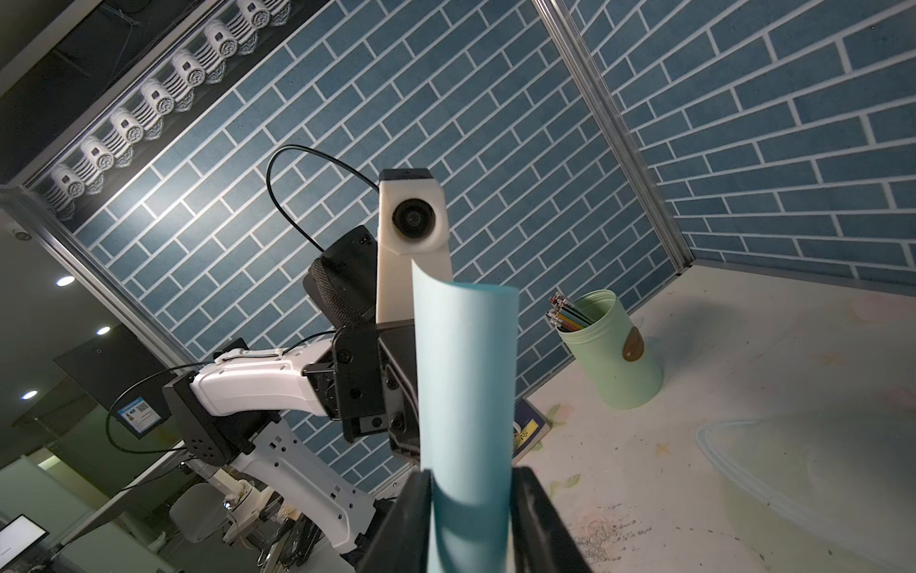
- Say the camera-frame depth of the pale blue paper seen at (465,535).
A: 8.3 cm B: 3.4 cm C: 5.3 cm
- A
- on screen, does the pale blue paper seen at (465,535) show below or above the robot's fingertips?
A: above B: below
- B
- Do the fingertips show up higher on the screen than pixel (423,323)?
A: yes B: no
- B
